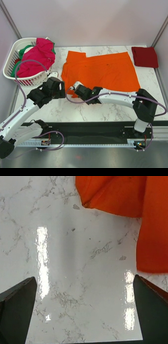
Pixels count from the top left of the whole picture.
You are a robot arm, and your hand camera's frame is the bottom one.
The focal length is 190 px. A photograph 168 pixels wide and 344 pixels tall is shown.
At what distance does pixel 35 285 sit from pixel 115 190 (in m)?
0.189

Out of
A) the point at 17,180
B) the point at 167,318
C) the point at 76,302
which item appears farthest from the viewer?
the point at 76,302

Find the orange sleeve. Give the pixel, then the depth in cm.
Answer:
(123, 182), 27.1 cm

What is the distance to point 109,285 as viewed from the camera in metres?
0.306

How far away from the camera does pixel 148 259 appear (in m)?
0.290

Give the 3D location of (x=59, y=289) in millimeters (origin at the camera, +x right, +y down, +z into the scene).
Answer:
(-38, 45, 303)

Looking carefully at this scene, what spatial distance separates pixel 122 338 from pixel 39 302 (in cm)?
14.8

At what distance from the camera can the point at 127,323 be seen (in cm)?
31.7

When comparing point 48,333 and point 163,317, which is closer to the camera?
point 163,317

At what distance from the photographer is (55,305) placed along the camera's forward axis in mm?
307

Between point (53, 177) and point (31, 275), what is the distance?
0.149 meters

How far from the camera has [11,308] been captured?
101 millimetres

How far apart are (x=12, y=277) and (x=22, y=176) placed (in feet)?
0.489

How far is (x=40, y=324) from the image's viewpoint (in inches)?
12.25

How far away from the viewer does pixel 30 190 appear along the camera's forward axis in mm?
278

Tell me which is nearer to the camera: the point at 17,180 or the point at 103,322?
the point at 17,180

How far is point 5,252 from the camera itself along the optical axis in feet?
0.952

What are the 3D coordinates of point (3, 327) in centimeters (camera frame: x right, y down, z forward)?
(-3.8, 3.2, 9.2)
